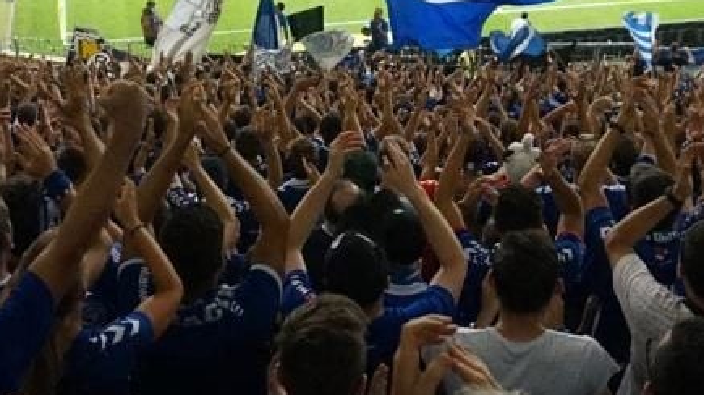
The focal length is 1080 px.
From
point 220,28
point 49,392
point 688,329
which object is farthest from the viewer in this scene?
point 220,28

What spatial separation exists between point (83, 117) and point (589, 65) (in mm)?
13360

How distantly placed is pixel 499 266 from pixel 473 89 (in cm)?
854

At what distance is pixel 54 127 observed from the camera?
26.4 feet

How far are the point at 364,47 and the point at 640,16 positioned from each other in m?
5.41

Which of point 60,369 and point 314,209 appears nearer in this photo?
point 60,369

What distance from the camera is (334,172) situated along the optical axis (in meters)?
4.81

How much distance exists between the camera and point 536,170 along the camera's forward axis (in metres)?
6.29

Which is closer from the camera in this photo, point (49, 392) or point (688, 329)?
point (688, 329)

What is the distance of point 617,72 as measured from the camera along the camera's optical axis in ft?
50.2

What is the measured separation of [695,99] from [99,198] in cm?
904

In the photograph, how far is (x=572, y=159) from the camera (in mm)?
7287

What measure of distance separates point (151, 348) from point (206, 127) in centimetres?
163

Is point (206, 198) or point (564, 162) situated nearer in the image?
point (206, 198)

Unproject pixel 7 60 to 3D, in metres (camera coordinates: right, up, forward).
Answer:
(-4.56, 1.81, 14.04)

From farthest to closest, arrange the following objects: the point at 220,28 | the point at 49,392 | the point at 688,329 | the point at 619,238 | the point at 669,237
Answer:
the point at 220,28 > the point at 669,237 > the point at 619,238 > the point at 49,392 > the point at 688,329

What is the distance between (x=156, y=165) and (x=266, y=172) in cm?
258

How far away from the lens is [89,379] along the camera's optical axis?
378 cm

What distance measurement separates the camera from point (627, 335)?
17.1ft

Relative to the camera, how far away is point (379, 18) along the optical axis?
2056cm

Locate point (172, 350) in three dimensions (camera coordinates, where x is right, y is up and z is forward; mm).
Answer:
(-652, -551, 3938)

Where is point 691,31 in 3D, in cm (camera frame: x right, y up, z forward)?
(672, 329, 2134)

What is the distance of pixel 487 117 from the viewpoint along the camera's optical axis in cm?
989
